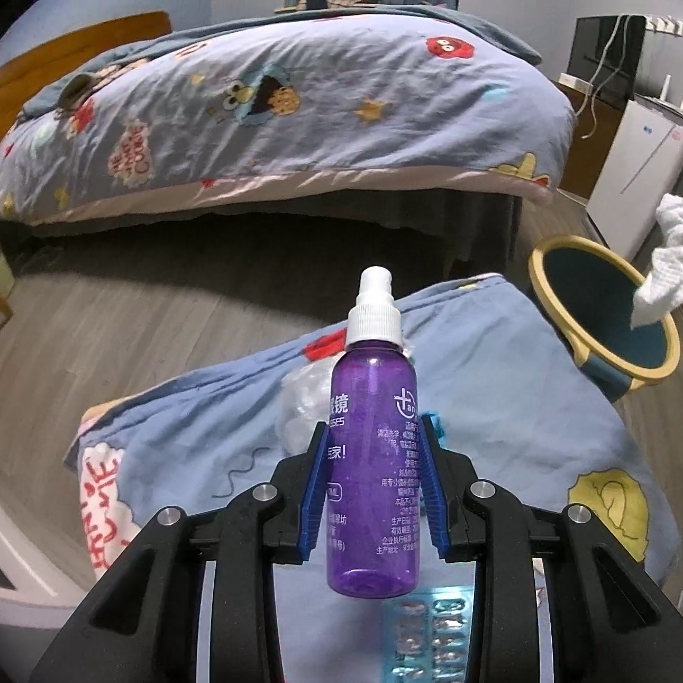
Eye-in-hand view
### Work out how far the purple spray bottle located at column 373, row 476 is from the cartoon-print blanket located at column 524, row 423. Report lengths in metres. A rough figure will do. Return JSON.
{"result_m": 0.22}

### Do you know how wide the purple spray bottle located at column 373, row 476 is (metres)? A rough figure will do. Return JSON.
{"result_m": 0.03}

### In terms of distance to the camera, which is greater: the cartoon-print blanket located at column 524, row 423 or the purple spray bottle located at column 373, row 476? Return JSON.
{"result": "cartoon-print blanket"}

